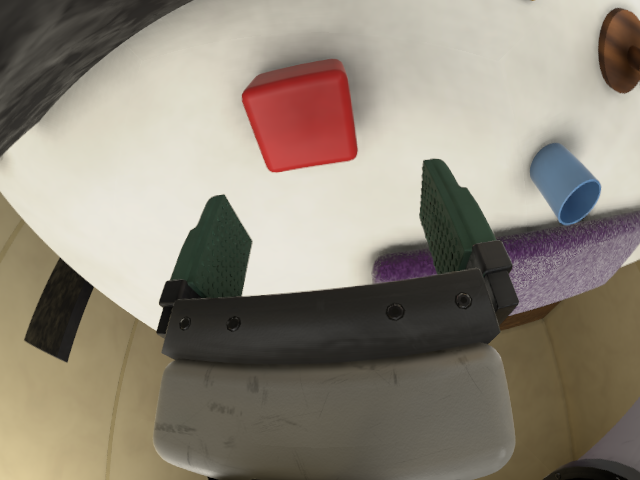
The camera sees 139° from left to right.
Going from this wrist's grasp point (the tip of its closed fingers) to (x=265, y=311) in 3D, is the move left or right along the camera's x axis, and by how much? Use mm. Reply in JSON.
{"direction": "left", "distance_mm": 18}

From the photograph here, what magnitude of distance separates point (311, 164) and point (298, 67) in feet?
0.26

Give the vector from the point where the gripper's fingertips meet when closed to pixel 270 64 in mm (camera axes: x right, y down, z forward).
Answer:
(-44, -127, 52)

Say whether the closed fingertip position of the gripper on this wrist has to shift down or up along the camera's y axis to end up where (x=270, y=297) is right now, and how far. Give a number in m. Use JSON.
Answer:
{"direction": "down", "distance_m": 0.034}

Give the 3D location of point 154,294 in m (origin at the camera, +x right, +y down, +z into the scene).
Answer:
(-0.365, 0.120, 0.496)

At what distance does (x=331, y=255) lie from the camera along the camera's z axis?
1.241 ft

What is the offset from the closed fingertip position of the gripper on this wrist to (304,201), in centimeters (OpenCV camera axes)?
(-2.1, -2.6, 17.0)

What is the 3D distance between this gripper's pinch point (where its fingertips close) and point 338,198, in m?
0.17

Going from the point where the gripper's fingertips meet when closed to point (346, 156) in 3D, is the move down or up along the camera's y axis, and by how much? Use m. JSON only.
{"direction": "up", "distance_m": 0.045}

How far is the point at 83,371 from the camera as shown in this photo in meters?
0.96

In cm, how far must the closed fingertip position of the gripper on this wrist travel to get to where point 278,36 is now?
15.1

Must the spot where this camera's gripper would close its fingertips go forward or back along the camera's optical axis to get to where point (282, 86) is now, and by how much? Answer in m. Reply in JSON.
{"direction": "forward", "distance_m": 0.021}

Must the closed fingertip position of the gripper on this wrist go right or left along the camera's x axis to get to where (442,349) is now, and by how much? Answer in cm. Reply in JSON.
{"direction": "right", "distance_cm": 2.6}

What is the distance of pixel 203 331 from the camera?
0.07 m

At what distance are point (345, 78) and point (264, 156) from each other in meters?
0.09

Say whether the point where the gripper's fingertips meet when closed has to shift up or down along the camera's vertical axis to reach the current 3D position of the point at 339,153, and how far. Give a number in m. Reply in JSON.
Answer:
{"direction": "up", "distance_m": 0.047}

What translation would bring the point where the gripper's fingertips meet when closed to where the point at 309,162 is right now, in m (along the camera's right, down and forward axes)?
(-0.011, -0.042, 0.067)

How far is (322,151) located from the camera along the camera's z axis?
189mm

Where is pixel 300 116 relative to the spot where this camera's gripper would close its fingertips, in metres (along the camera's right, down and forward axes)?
(-0.017, -0.067, 0.037)

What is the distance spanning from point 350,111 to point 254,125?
68mm
